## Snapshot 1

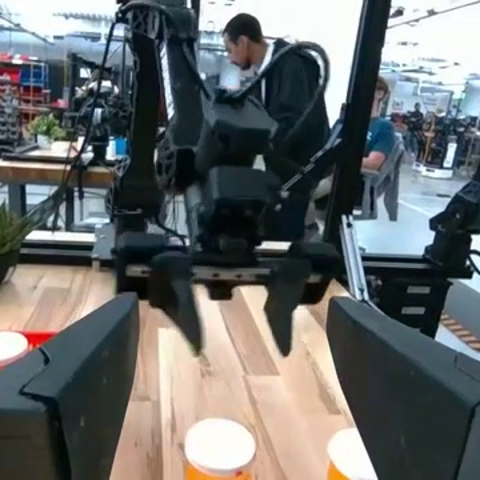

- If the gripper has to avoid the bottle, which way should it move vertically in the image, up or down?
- up
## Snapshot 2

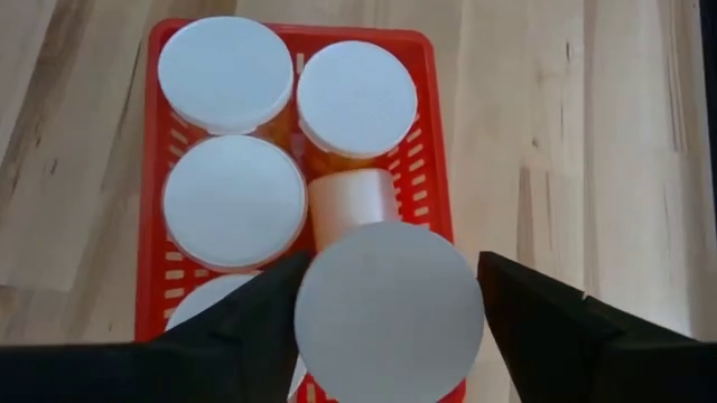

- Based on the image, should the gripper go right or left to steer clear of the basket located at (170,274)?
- right
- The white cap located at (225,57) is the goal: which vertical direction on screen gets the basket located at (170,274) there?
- up
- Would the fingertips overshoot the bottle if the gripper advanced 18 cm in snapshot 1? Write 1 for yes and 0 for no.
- 1
